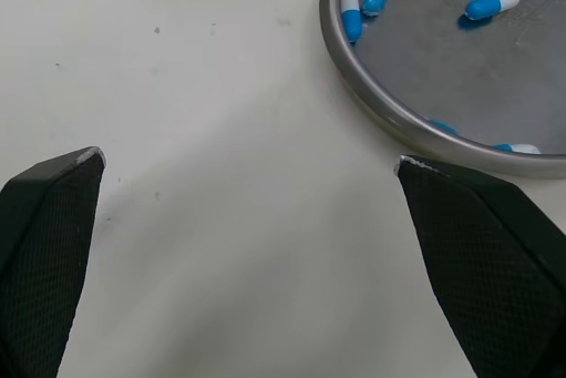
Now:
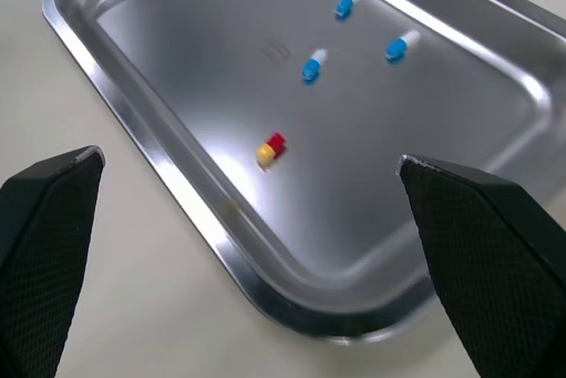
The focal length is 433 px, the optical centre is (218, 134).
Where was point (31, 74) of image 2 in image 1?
out of view
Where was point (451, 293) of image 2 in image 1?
on the gripper
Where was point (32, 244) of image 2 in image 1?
on the gripper
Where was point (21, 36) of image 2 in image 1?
out of view
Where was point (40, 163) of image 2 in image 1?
on the gripper
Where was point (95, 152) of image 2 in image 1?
on the gripper
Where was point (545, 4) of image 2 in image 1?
out of view
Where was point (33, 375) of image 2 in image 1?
on the gripper
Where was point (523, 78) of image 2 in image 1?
out of view
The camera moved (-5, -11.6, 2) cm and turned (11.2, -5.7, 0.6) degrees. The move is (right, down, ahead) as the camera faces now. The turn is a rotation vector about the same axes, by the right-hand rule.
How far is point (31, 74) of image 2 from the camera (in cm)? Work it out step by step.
Same point in image 1: out of view, so can't triangulate
Depth ~ 30.1 cm
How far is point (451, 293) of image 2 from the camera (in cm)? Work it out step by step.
Same point in image 1: it moves with the camera, so can't triangulate
Depth ~ 8.1 cm
